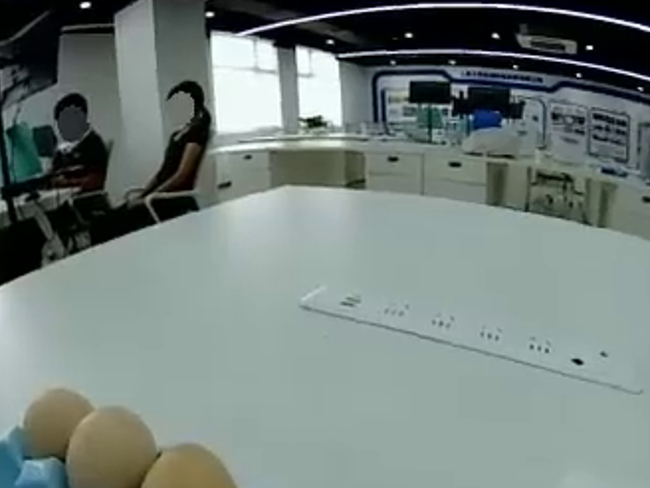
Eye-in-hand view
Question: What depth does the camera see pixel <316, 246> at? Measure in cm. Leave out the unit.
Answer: 55.2

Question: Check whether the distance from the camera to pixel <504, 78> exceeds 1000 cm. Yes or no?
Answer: No

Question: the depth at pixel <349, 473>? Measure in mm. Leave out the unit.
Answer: 182

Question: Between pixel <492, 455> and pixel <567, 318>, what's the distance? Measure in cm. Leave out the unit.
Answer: 21.7

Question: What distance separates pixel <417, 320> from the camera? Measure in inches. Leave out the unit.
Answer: 13.5

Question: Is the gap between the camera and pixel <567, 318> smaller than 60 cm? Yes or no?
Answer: Yes

